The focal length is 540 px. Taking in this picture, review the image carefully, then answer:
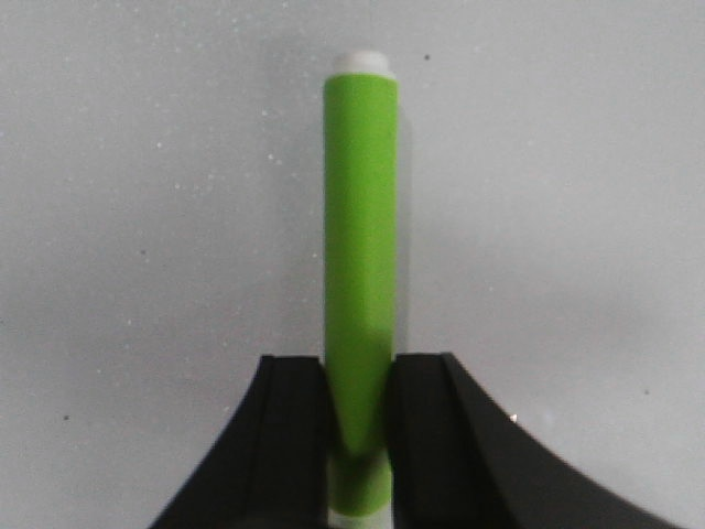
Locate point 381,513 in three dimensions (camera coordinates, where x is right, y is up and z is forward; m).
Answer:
(0.007, -0.054, 0.113)

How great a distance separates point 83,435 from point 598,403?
13.5 centimetres

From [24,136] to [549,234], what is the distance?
5.24 inches

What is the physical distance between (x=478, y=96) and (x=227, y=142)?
0.063m

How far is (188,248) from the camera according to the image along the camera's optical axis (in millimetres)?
139

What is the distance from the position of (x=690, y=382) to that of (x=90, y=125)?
0.164 metres

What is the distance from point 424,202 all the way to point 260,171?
1.65 inches

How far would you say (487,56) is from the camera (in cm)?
13.1

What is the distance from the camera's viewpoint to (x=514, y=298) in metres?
0.137

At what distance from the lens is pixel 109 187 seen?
138mm

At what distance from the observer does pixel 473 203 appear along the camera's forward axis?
0.135 meters

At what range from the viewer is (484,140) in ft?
0.436

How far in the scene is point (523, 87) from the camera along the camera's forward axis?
131mm

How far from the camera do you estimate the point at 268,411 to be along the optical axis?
9.4 cm

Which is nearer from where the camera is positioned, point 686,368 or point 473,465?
point 473,465

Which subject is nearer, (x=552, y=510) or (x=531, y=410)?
(x=552, y=510)

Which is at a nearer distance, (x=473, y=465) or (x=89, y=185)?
(x=473, y=465)

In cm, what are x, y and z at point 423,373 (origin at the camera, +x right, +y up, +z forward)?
(1.5, -2.4, 10.7)

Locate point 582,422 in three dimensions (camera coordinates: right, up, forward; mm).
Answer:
(60, -44, 140)

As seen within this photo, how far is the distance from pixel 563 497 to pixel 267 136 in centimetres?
10.1

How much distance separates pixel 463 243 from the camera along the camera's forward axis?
13.6cm
